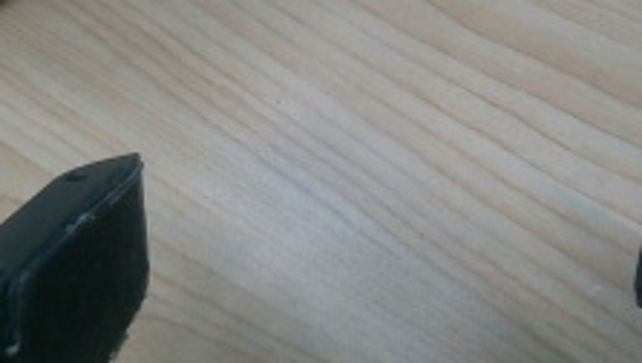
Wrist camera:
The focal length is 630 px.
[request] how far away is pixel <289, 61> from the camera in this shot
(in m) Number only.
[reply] 0.158
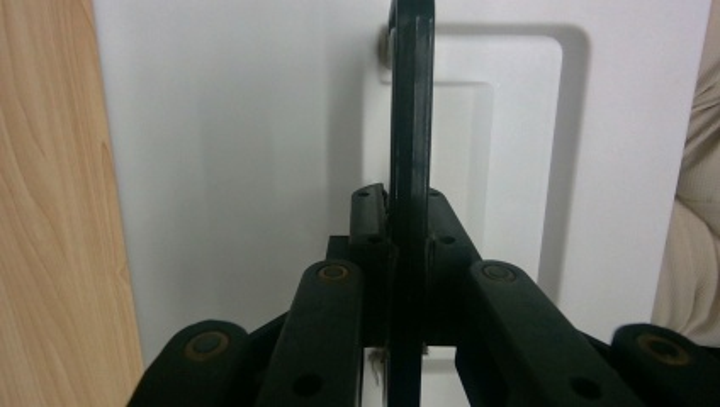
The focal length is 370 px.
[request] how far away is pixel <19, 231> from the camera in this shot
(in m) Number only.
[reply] 0.286
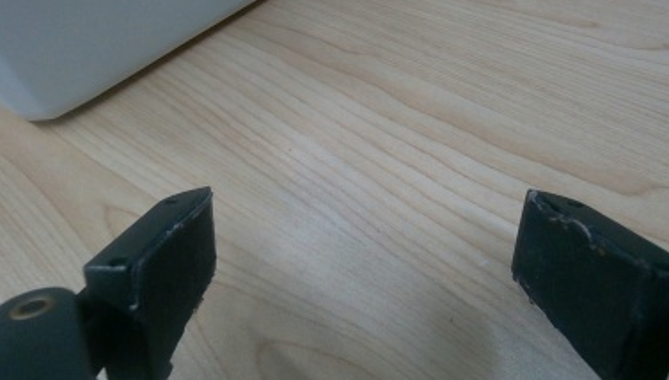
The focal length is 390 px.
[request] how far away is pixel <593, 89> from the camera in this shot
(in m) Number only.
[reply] 0.173
